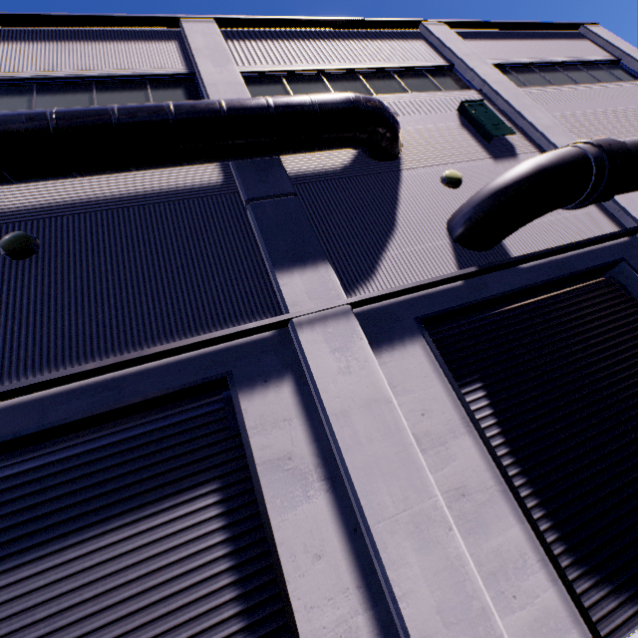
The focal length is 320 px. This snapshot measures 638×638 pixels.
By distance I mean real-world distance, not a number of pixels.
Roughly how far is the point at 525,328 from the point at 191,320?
5692 millimetres

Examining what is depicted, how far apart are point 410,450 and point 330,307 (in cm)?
220

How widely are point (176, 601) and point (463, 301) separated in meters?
5.59

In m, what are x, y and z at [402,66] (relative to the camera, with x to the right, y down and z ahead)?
(2.53, -7.67, 9.68)

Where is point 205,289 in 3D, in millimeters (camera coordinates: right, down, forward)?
(-1760, -457, 4961)

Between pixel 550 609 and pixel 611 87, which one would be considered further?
pixel 611 87

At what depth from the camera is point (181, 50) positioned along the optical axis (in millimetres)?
8477

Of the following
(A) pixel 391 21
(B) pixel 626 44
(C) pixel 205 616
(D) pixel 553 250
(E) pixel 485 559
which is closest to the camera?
(C) pixel 205 616

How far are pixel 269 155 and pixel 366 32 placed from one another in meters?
8.21

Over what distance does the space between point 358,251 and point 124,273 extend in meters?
3.84

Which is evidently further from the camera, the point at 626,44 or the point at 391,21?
the point at 626,44

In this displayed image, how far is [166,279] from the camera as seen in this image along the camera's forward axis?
4957 mm

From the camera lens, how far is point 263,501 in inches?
143

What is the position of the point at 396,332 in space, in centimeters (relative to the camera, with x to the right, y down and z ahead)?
(122, 21, 502)

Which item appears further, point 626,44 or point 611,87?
point 626,44

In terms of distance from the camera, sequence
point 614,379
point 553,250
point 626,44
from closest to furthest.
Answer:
point 614,379
point 553,250
point 626,44

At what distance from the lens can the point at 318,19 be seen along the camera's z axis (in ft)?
32.9

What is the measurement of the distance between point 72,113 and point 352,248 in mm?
4804

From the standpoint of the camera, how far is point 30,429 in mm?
3691

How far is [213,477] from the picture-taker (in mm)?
3982

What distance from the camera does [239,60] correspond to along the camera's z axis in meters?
8.61

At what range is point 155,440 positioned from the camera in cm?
410

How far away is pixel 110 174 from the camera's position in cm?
554
